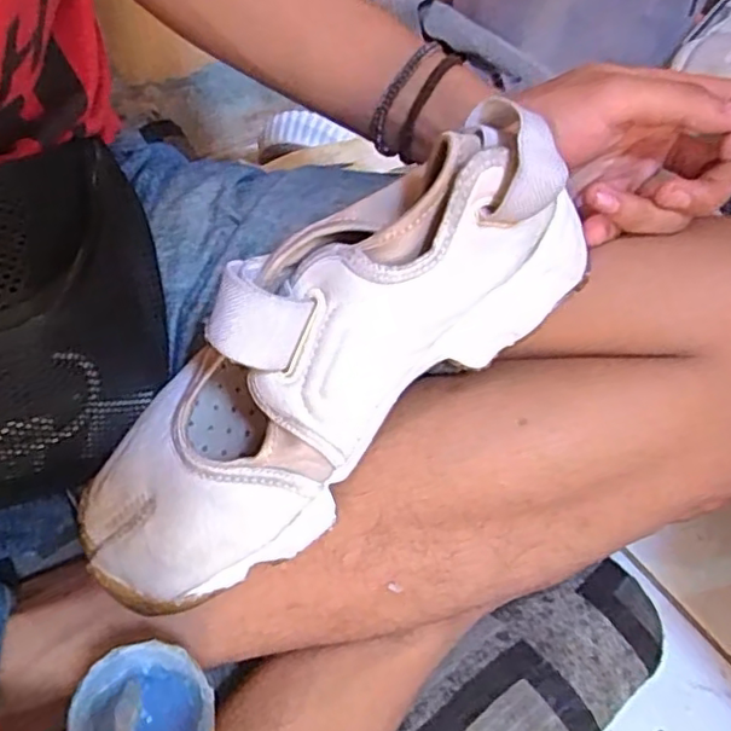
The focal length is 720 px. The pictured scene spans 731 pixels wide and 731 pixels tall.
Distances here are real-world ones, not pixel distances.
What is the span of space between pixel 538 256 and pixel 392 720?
0.225 m

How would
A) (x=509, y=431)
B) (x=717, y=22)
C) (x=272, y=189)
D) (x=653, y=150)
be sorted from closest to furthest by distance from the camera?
(x=509, y=431) < (x=653, y=150) < (x=272, y=189) < (x=717, y=22)

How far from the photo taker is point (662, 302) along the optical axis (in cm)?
33.4

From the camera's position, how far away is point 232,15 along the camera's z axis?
0.372 m

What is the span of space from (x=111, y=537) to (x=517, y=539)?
177 millimetres

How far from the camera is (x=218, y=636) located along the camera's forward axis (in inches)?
12.56

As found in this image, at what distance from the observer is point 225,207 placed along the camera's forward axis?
0.391 metres

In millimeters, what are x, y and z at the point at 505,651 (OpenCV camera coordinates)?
(72, 148, 380)

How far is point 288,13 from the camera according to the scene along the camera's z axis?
36.7 centimetres

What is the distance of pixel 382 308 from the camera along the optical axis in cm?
27.2

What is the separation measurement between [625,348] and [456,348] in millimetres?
87

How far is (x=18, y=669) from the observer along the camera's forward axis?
0.996 feet

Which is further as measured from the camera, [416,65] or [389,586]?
[416,65]

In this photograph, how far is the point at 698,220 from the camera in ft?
1.093

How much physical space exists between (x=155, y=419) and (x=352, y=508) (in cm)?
9.7

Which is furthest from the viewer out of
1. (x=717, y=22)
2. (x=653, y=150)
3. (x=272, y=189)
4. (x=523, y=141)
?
(x=717, y=22)

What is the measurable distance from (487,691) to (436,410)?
0.153 meters

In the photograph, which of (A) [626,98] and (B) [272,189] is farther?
(B) [272,189]

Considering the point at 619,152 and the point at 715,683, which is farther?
the point at 715,683

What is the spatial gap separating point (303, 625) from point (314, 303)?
15.0 cm

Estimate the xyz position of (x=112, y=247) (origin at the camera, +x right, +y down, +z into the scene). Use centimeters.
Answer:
(-12.4, -5.8, 34.8)

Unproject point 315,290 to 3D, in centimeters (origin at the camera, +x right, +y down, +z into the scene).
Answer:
(-1.9, -2.9, 27.6)

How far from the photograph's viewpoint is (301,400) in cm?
28.1
